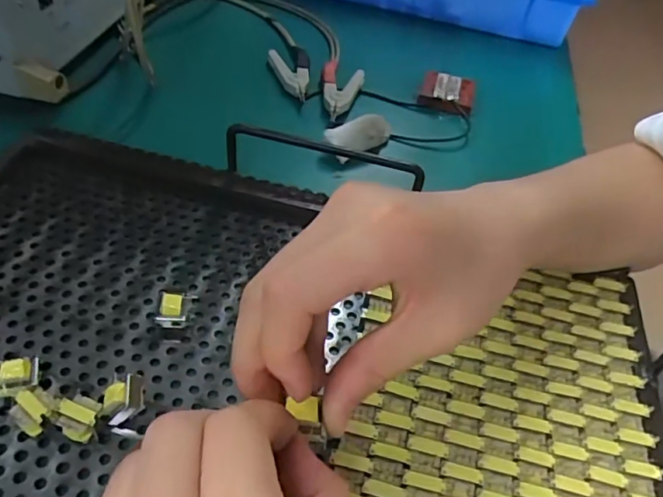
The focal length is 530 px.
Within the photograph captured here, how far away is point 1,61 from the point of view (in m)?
0.384

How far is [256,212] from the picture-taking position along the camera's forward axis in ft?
1.181

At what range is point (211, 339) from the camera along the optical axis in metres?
0.295

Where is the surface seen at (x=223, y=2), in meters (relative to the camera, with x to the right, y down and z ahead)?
(-0.119, -0.270, 0.582)

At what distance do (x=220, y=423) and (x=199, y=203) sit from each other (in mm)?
234

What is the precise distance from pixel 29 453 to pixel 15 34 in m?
0.297

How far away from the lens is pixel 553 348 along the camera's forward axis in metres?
0.298

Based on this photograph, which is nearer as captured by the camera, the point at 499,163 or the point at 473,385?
the point at 473,385

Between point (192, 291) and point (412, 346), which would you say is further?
point (192, 291)

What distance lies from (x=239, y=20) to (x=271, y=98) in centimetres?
10.0

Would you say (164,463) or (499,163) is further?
(499,163)

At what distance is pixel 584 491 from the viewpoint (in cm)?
24.6

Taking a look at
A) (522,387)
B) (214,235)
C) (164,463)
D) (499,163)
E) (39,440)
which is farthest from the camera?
(499,163)

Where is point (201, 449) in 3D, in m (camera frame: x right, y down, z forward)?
(-0.035, 0.055, 0.144)

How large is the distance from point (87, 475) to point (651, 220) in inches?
13.21

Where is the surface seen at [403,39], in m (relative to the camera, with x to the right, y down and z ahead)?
(0.085, -0.248, 0.628)

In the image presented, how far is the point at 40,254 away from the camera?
0.318m

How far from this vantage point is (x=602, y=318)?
1.038 ft

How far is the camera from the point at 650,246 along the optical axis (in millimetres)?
329

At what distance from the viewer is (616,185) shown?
0.307 m

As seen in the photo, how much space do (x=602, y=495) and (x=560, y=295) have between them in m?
0.117

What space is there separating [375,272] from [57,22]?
1.279 feet

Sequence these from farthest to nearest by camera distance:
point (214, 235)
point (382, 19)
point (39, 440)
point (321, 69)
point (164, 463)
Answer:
point (382, 19)
point (321, 69)
point (214, 235)
point (39, 440)
point (164, 463)
